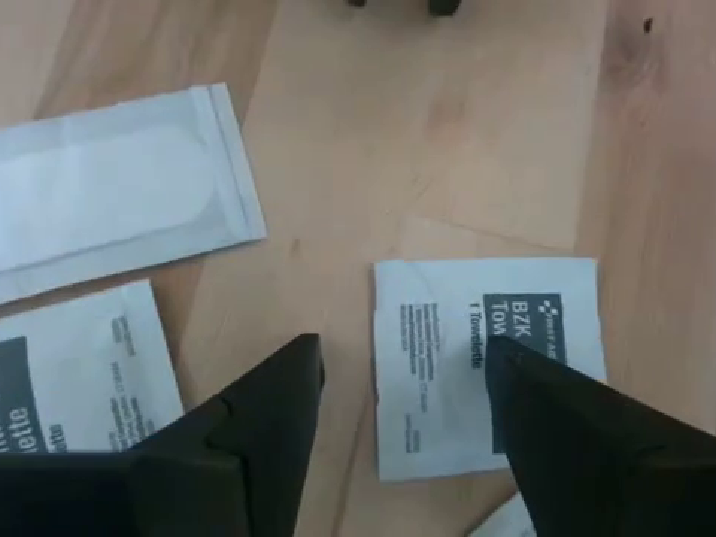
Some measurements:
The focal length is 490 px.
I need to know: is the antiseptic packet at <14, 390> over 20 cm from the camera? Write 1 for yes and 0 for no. 0
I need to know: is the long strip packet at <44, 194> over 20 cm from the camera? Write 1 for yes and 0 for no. 0
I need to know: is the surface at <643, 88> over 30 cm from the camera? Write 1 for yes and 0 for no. 0
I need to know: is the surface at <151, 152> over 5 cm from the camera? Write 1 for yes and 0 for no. 1
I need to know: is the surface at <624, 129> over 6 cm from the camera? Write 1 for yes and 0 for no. 1
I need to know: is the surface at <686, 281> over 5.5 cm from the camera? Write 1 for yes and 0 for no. 1
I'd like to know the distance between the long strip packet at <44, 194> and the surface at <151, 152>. 2.3 cm
